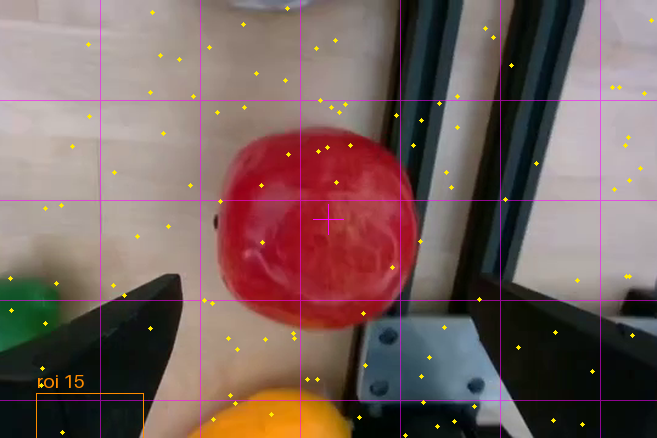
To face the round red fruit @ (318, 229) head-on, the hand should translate 0.1 cm left and 1.1 cm up.
